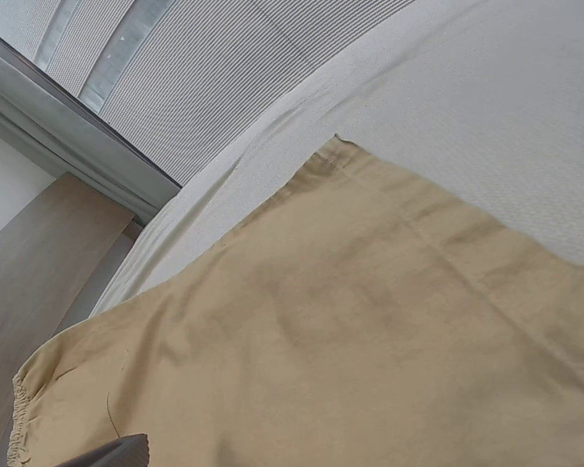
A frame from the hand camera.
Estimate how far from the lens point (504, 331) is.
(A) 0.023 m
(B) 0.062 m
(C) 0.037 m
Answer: B
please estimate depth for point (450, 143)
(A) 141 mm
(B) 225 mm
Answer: A
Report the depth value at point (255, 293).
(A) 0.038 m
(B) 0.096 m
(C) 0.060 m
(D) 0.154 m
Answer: D
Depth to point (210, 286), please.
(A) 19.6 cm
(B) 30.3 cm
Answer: A
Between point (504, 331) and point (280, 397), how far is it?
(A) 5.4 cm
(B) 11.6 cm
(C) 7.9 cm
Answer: C
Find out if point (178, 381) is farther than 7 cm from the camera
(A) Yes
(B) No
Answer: A
